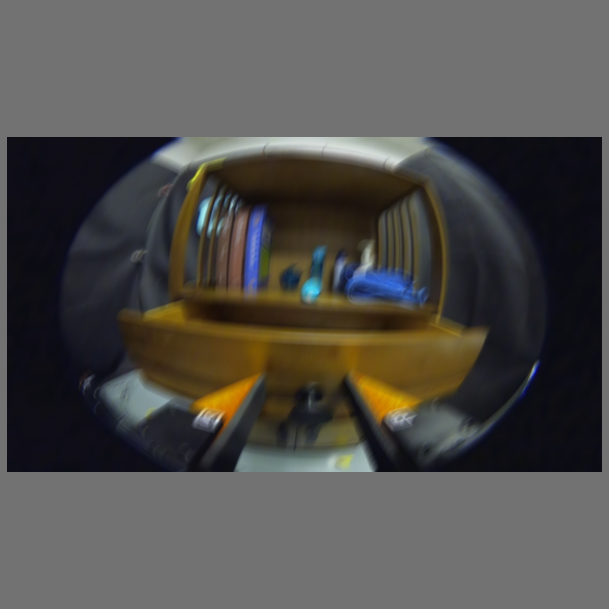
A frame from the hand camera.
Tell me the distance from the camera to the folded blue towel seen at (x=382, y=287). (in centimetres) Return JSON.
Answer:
{"value_cm": 31}
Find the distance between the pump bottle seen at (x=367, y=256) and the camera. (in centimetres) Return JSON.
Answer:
{"value_cm": 50}
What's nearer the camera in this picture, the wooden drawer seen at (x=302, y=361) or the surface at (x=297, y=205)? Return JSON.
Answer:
{"value": "wooden drawer seen at (x=302, y=361)"}
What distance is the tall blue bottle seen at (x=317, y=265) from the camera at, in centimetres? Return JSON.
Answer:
{"value_cm": 49}
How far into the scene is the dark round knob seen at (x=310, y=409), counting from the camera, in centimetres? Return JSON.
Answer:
{"value_cm": 10}
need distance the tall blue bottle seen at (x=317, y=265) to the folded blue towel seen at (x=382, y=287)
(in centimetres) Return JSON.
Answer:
{"value_cm": 24}
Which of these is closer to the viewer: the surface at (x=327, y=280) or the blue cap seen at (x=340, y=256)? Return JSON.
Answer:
{"value": "blue cap seen at (x=340, y=256)"}
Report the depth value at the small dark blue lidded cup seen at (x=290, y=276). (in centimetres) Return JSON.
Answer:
{"value_cm": 48}
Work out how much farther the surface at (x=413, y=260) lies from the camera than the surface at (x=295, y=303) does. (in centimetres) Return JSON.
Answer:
{"value_cm": 8}
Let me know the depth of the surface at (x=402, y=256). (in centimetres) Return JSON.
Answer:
{"value_cm": 43}
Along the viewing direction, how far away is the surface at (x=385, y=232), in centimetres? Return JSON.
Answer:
{"value_cm": 53}
